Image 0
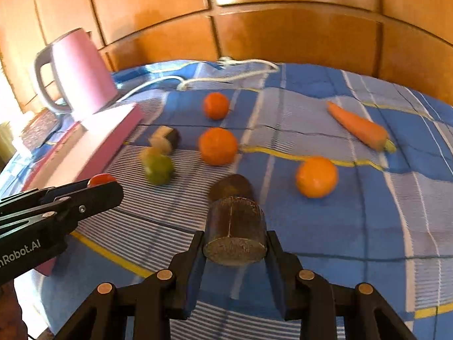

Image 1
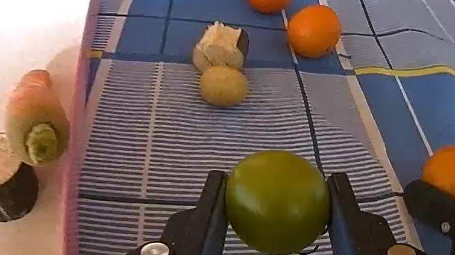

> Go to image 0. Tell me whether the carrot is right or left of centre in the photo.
right
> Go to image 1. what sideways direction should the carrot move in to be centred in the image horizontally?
right
